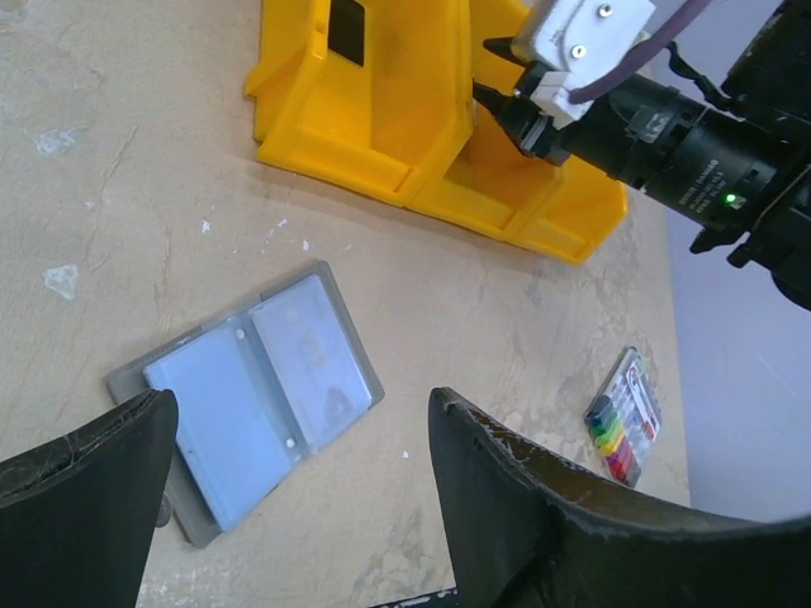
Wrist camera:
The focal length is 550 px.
- the yellow three-part bin at (359, 82) horizontal side vs hand: Right
- forward gap from the fingertips along the tool axis to the yellow three-part bin at (359, 82): 318 mm
